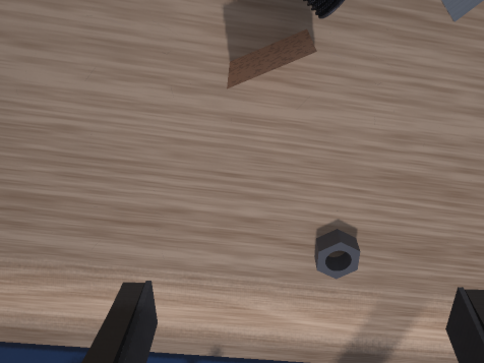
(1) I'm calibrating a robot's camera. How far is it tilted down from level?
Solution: approx. 59°
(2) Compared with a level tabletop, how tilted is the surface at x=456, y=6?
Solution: approx. 0°
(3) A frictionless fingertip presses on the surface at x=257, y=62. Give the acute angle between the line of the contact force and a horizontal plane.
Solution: approx. 0°
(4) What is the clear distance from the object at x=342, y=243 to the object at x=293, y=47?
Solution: approx. 165 millimetres
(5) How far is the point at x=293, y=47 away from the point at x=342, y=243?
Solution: approx. 187 millimetres
